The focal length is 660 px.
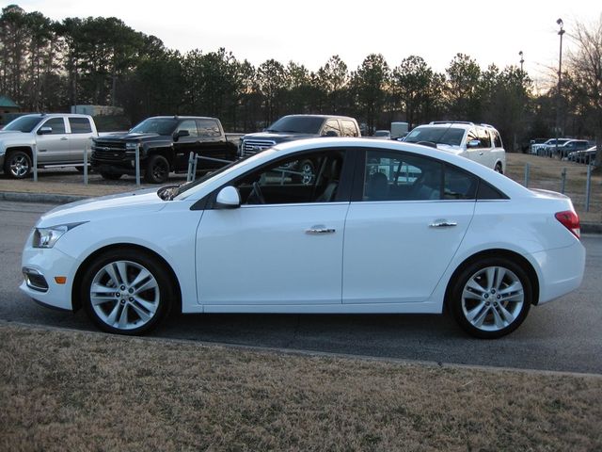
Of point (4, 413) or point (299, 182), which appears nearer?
point (4, 413)

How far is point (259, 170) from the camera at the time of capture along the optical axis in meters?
5.34

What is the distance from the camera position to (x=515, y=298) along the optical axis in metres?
5.39

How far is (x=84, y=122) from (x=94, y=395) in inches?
691

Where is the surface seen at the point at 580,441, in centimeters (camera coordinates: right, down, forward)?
(139, 107, 327)

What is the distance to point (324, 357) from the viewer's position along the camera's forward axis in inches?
175

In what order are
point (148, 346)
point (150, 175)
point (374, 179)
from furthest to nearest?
1. point (150, 175)
2. point (374, 179)
3. point (148, 346)

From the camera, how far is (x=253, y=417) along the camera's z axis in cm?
342

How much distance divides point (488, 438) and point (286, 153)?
288 centimetres

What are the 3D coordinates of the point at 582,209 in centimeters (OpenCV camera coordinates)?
(659, -39, 1543)

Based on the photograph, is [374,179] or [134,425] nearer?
[134,425]

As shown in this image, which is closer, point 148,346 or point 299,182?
point 148,346

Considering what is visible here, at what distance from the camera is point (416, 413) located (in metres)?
3.51

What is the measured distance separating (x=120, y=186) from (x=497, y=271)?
1323 centimetres

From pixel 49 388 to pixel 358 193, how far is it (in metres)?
2.73

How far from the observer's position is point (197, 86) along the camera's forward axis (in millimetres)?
70750

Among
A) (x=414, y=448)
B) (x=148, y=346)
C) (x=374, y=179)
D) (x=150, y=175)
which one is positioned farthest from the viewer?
(x=150, y=175)

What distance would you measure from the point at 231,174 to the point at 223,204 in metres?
0.36

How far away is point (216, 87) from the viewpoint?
6912 cm

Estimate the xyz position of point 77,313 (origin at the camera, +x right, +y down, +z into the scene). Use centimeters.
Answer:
(-198, 77, 586)

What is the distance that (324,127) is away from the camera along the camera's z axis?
59.5ft

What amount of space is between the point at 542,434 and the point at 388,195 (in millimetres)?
2437

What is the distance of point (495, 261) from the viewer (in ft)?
17.4
